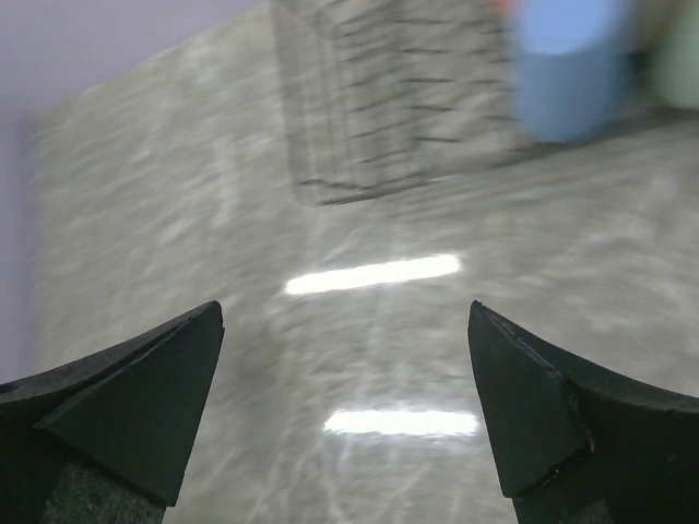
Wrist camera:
Q: The surface at (x=604, y=293) is how far from the camera in cm? Roughly is fine. Leave out the unit.
A: 38
Q: Does the photo show a pale green cup?
A: yes
Q: what is distance of the blue cup to the camera
Use cm. Roughly is fine. Leave out the unit.
A: 27
